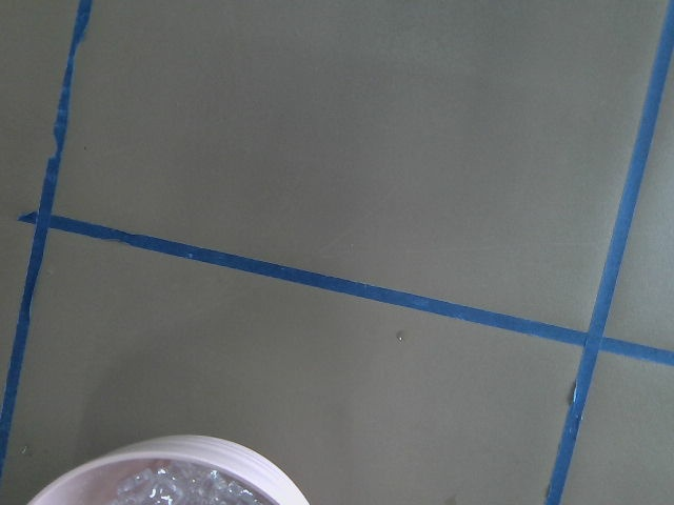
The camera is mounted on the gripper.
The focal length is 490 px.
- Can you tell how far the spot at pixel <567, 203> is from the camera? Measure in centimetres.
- 33.1 cm.
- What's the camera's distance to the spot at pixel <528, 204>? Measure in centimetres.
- 33.3 cm.
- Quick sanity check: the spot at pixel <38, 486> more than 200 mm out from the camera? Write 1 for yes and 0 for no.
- 1
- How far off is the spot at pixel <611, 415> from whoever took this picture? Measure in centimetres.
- 33.5 cm.
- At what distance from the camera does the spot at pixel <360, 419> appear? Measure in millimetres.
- 346 mm.
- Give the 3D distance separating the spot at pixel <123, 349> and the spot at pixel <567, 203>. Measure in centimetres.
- 33.0 cm.
